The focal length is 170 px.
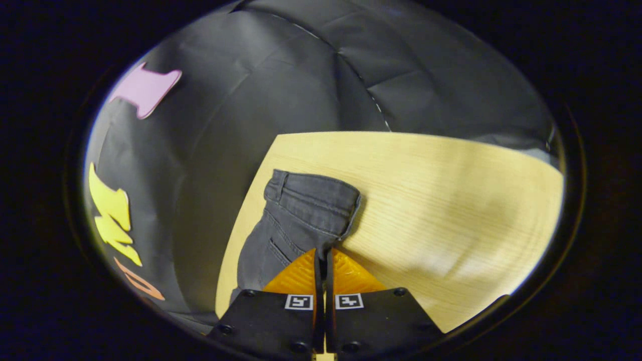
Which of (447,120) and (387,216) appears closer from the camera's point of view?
(387,216)

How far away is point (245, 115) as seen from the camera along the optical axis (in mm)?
398

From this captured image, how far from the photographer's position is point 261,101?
1.343ft

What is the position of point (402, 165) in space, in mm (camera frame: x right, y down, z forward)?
(82, -22, 150)

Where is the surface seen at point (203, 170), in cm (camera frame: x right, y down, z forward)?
(-33.3, -4.4, 36.5)

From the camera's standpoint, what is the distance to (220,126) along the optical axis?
0.362 meters

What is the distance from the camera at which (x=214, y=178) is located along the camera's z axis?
0.394 metres

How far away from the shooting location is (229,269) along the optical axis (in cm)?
38.0

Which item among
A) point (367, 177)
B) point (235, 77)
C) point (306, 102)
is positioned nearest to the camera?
point (367, 177)

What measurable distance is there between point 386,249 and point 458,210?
0.076 m

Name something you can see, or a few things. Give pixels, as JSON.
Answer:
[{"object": "dark grey jeans", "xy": [295, 220]}]

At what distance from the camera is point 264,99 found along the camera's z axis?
41.2 cm

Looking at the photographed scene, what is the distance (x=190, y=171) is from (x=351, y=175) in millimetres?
425

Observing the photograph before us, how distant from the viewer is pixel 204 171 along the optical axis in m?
0.367

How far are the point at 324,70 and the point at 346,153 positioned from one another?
19.48 inches

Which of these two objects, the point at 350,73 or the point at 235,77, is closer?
the point at 235,77

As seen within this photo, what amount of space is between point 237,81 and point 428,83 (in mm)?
696

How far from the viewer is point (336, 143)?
246mm
